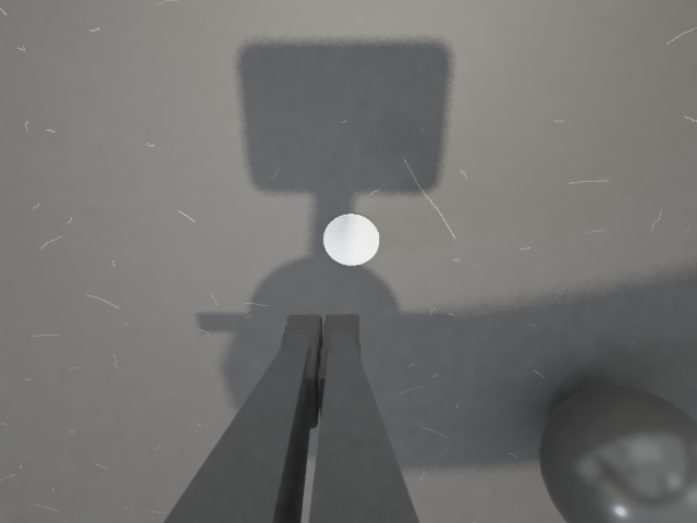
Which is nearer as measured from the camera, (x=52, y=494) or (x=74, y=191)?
(x=74, y=191)

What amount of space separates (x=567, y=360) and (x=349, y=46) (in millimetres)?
162

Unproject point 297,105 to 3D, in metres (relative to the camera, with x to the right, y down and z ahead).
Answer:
(-0.017, -0.054, 0.147)

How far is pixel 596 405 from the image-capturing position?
0.562 feet

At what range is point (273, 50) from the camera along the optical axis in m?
0.139

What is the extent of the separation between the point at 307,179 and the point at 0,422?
0.710 feet

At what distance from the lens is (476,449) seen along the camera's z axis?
0.223m

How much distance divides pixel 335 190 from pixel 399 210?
25mm

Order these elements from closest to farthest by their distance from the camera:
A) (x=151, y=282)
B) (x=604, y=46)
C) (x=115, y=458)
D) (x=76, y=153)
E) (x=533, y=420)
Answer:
1. (x=604, y=46)
2. (x=76, y=153)
3. (x=151, y=282)
4. (x=533, y=420)
5. (x=115, y=458)

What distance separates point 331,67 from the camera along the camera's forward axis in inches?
5.54

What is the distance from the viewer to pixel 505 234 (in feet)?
0.546

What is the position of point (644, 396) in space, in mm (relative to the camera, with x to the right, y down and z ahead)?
(118, 54, 171)

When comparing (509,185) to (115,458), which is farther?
(115,458)

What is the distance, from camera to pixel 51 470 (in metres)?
0.244

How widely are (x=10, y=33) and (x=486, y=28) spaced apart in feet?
0.506

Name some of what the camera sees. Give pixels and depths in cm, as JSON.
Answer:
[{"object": "coin", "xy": [351, 239], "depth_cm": 16.7}]

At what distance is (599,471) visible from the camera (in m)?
0.156

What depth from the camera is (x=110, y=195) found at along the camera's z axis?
0.165 meters
